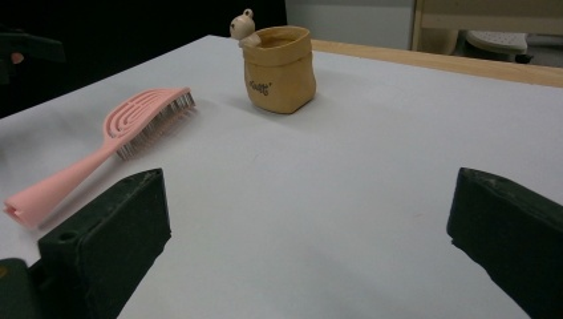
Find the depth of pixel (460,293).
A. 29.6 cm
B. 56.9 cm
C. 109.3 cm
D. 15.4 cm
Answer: D.
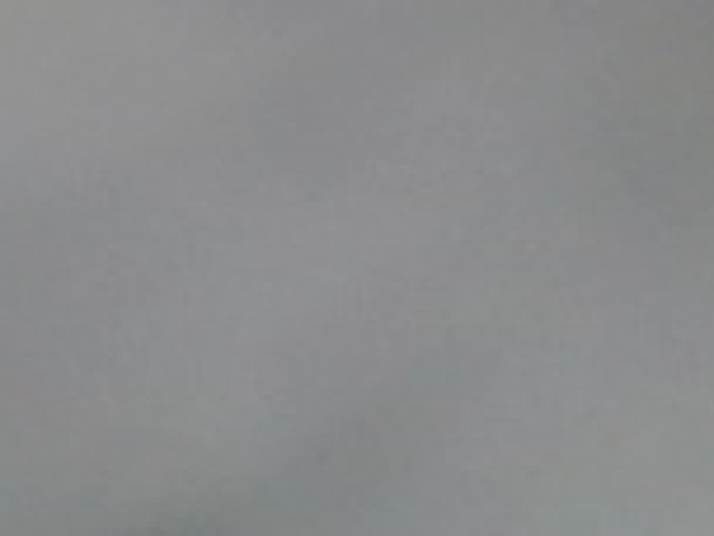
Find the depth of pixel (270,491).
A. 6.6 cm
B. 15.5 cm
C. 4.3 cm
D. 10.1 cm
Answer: B.
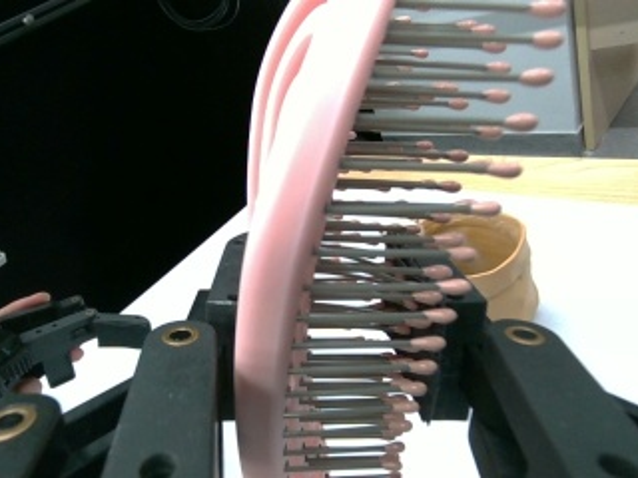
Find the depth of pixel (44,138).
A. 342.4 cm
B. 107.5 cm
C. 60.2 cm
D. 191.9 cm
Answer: B.
